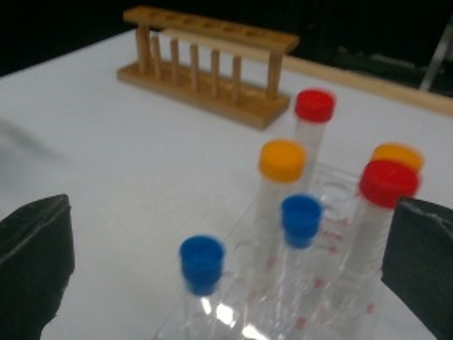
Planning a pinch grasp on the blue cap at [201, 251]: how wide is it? roughly 1.4 centimeters
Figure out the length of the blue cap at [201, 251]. roughly 2.2 centimeters
